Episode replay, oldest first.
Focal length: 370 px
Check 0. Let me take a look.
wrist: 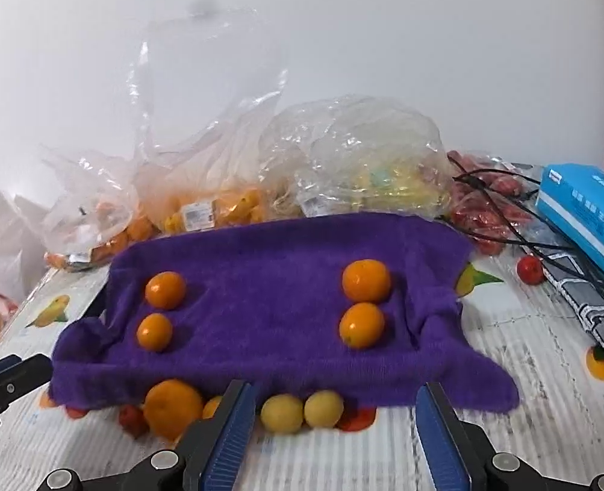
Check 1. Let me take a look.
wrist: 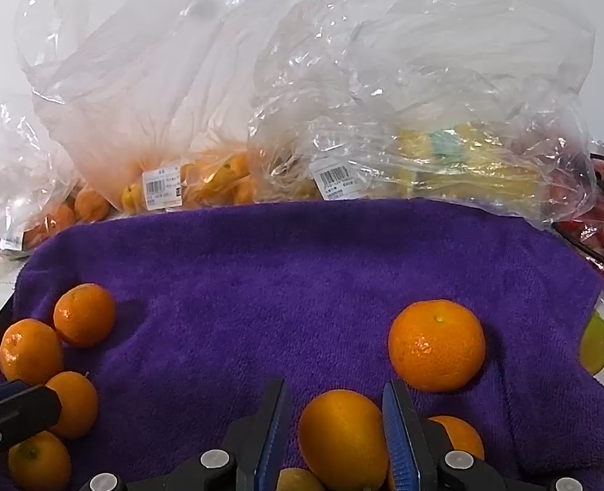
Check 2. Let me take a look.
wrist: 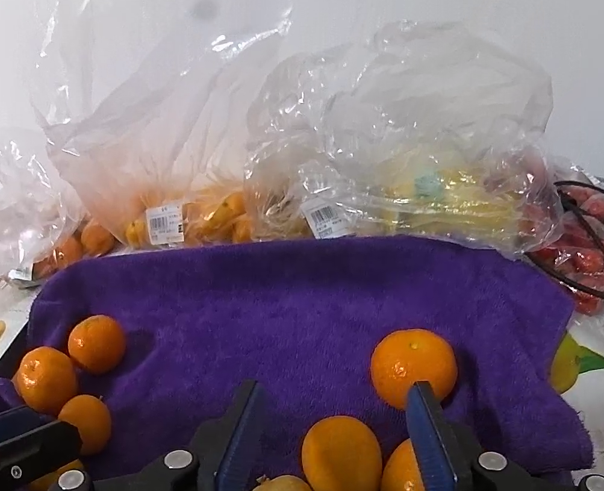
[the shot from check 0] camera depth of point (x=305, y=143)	28.3 cm.
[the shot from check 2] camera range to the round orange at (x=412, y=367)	15.2 cm.
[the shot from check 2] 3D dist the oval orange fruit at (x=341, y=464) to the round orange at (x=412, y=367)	5.5 cm.
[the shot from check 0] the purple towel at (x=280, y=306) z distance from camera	33.0 cm.
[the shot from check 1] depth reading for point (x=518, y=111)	16.3 cm.
